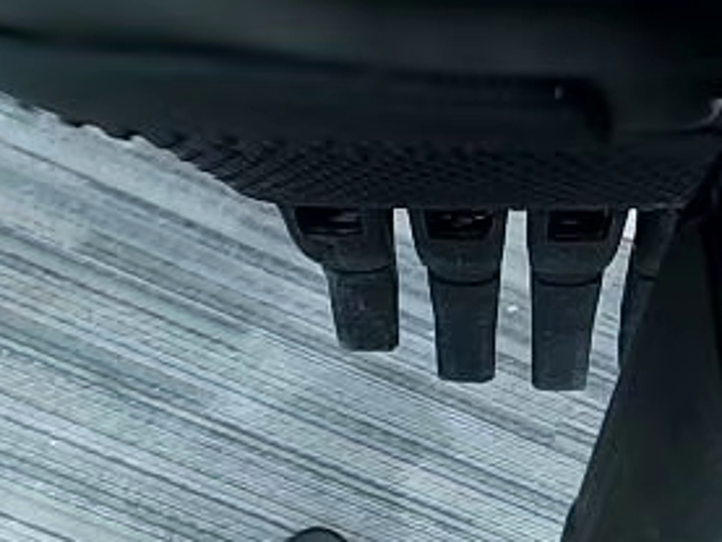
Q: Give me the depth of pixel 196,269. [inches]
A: It's 25.6in away.
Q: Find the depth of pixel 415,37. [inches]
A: 2.2in from the camera.
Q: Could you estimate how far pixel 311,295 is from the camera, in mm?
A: That's 642mm.
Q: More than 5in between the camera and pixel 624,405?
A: no
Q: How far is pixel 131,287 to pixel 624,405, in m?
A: It's about 0.604m.
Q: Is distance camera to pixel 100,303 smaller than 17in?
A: no
